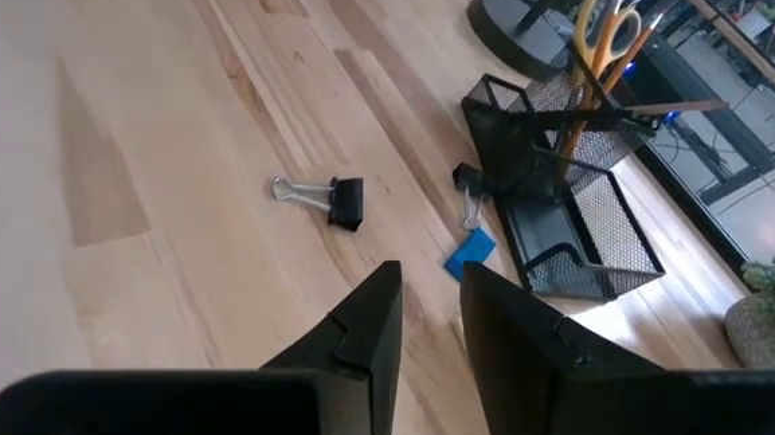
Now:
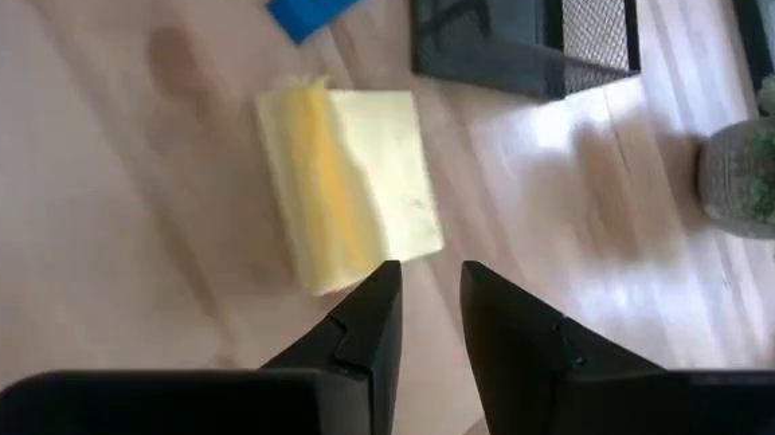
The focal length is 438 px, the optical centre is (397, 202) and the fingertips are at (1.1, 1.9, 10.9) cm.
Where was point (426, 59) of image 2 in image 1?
[531, 285]
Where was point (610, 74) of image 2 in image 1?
[641, 275]
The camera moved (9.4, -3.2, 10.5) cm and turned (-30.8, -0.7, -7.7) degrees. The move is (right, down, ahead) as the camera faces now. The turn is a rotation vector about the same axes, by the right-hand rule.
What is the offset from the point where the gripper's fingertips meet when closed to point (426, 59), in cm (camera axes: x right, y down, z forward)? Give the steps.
In image 1: (531, 285)
Lens distortion: small
Corrected for the turn = (531, 285) rotated by (30.8, 0.7, 7.7) degrees = (545, 62)
Shift in x = 545 − 426 = 119 px
Pixels from centre = 545 − 397 = 148 px
Depth = (focal length × move right − pixels from centre × move ahead) ÷ shift = (438 × 9.4 − 148 × 10.5) ÷ 119 = (4117.2 − 1554) ÷ 119 = 2563.2 ÷ 119 = 21.5 cm
Right of the camera = (x − centre x) × depth ÷ focal length = (426 − 397) × 21.5 ÷ 438 = 1.4 cm
Down from the camera = (y − centre y) × depth ÷ focal length = (59 − 202) × 21.5 ÷ 438 = -7.0 cm
From the fingertips = (right, down, depth) − fingertips = (1.4, -7.0, 21.5) − (1.1, 1.9, 10.9) = (0.3, -8.9, 10.6) cm
Between the fingers? no
